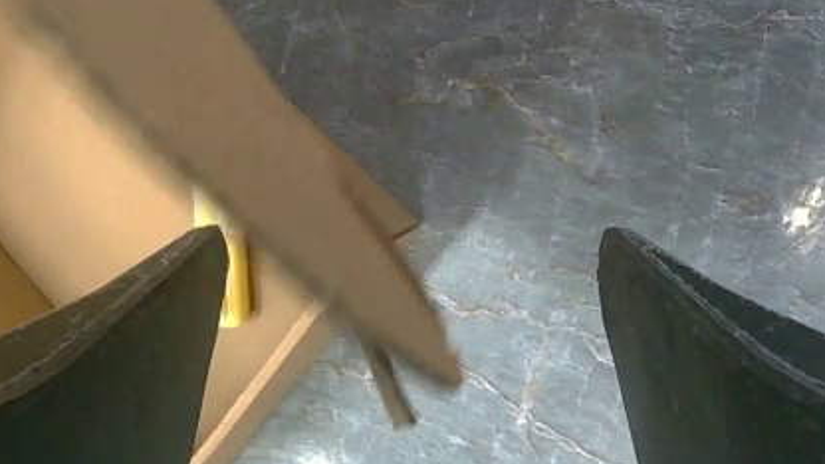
so is the cardboard @ (x=34, y=82) left of the tool tip or what
=> Yes.
Along the tool's pointing axis, how far past the tip is the cardboard @ (x=34, y=82)? A rough figure will do. Tell me briefly.
=> It's 20 cm.
